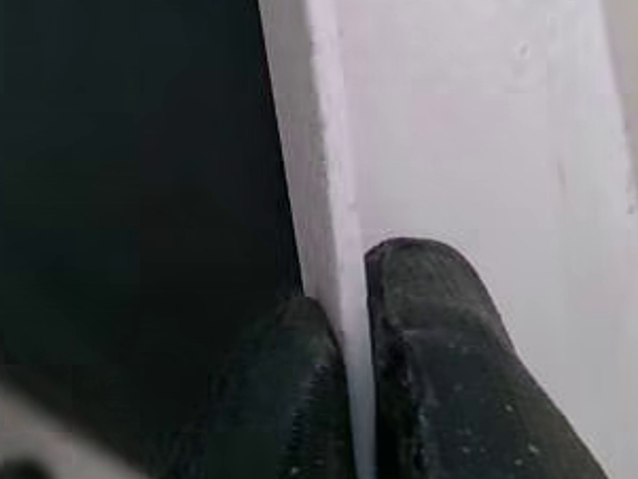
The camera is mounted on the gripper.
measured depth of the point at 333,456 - 6.8 cm
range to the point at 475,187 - 14.1 cm
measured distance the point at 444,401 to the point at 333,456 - 1.0 cm
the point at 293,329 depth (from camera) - 7.8 cm
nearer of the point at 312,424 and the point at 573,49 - The point at 312,424
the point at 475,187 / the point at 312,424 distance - 8.1 cm
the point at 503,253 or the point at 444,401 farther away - The point at 503,253
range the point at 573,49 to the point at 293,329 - 9.5 cm
